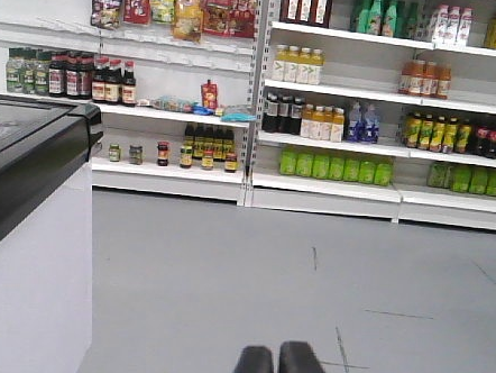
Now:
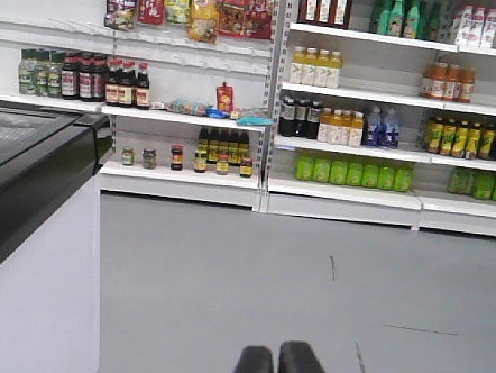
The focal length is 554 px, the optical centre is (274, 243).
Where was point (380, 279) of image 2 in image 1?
[361, 268]
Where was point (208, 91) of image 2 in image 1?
[193, 88]
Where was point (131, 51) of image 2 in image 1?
[117, 49]
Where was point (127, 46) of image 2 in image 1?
[113, 45]
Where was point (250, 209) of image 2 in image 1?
[235, 203]
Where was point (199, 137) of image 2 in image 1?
[184, 133]
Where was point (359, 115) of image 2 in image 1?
[340, 111]
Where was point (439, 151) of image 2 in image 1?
[417, 145]
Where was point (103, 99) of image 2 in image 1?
[90, 96]
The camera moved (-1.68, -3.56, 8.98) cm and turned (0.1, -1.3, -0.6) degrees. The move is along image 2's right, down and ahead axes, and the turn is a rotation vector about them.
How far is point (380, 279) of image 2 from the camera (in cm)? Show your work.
In image 1: (361, 268)
Lens distortion: small
With the camera's turn undone = (361, 268) rotated by (-0.1, 1.3, 0.6) degrees = (374, 270)
Parallax in y = 270 - 279 = -9 px, too small to triangulate
Depth ≈ 251.1 cm
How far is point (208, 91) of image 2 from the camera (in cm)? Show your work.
In image 1: (193, 88)
Lens distortion: small
With the camera's turn undone = (193, 88) rotated by (-0.1, 1.3, 0.6) degrees = (207, 89)
Parallax in y = 89 - 91 = -2 px, too small to triangulate
Depth ≈ 333.5 cm
